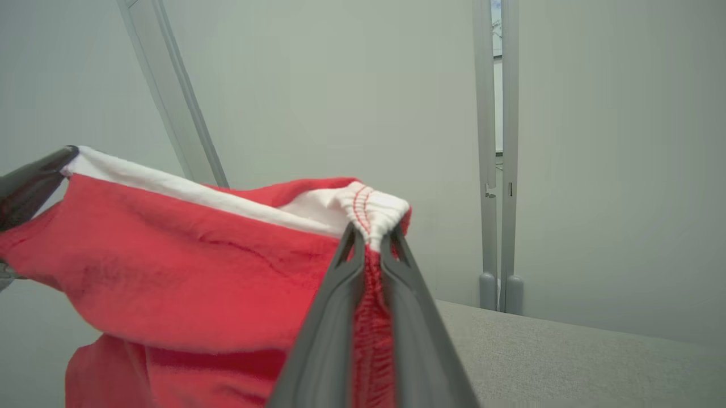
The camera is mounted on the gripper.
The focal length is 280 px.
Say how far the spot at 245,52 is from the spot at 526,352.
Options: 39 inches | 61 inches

39 inches

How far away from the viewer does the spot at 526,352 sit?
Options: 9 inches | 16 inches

16 inches

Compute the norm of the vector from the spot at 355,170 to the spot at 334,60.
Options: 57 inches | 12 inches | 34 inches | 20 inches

12 inches

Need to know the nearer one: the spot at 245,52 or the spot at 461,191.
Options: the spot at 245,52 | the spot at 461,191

the spot at 461,191

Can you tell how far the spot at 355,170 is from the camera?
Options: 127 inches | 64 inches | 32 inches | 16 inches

32 inches

